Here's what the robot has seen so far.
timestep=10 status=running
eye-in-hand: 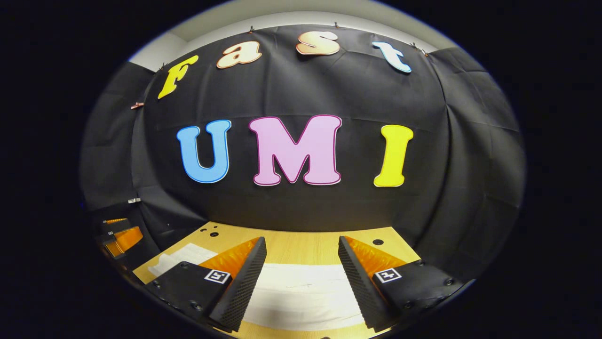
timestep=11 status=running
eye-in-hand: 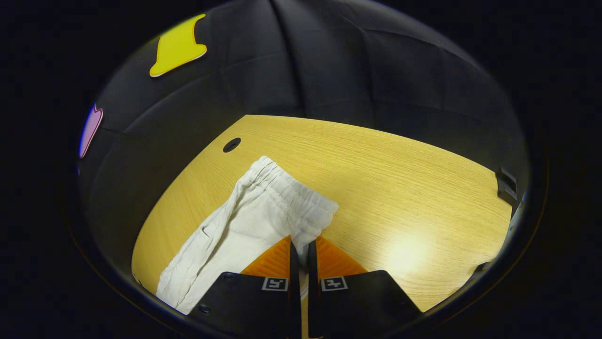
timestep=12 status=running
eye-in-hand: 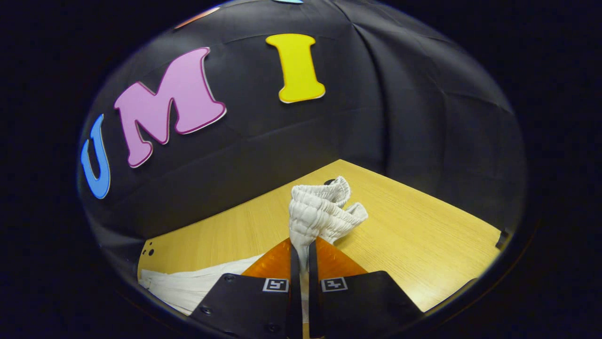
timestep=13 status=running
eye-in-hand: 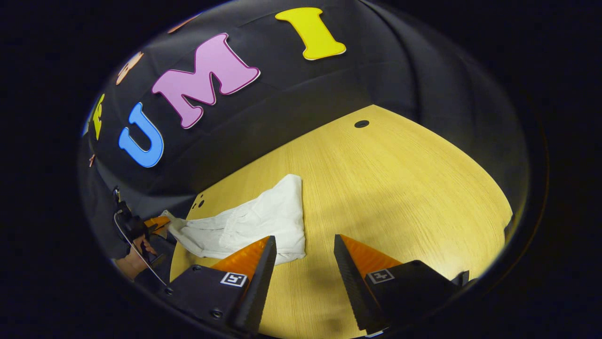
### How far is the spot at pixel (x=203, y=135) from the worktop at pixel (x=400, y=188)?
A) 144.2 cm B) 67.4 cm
B) 67.4 cm

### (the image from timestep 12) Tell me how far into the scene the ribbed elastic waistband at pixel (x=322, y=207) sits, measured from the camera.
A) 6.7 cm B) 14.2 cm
B) 14.2 cm

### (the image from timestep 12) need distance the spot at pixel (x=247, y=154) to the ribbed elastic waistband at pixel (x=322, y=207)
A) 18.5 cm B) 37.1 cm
B) 37.1 cm

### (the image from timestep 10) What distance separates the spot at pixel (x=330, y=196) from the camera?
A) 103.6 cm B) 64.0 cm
B) 64.0 cm

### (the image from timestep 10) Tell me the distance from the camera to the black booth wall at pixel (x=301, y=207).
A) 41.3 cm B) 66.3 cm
B) 66.3 cm

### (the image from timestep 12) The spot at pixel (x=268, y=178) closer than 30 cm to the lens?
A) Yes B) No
B) No

